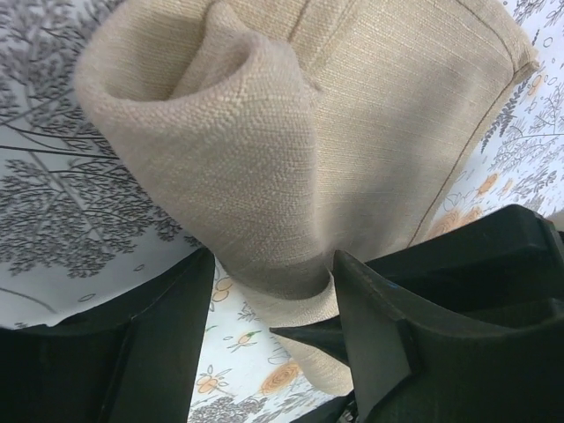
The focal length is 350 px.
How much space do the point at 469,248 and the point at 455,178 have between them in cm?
10.2

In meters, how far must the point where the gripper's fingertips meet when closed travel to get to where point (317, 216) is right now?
0.039

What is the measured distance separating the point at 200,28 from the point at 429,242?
0.443 feet

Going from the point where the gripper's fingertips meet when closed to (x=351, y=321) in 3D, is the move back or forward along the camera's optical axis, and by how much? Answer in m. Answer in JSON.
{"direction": "back", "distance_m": 0.037}

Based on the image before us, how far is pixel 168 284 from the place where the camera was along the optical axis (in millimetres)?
99

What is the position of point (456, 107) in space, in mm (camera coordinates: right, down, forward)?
(97, -58, 185)

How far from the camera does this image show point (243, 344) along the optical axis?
0.213 m

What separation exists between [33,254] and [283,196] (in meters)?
0.082

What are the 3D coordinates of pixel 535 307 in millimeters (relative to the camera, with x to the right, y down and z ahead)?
(95, 34, 124)

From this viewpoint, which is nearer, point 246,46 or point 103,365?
point 103,365

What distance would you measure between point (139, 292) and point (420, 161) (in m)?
0.168

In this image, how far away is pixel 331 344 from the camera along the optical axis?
17.7cm

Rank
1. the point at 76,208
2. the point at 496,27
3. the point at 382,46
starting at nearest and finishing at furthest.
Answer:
the point at 76,208 < the point at 382,46 < the point at 496,27

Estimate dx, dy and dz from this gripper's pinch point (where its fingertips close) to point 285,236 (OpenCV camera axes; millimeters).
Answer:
(5, -11, -34)

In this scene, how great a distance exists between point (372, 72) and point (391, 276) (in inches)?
3.65

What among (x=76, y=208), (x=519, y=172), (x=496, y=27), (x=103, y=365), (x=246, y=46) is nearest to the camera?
(x=103, y=365)

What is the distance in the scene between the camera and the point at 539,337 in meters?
0.038

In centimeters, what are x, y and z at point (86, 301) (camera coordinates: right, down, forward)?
(-7.2, 3.3, 13.1)

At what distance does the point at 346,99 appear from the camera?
14.1 cm

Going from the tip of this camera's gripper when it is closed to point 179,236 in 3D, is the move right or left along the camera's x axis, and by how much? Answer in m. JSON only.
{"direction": "left", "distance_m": 0.037}

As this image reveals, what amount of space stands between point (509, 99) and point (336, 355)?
19.3 centimetres

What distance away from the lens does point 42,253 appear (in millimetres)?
110

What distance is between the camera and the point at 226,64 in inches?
3.43

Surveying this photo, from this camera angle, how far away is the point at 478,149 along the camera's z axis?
0.235 m

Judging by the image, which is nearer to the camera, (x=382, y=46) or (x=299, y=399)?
(x=382, y=46)

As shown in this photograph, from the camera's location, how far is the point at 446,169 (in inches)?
8.73

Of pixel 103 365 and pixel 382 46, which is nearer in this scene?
pixel 103 365
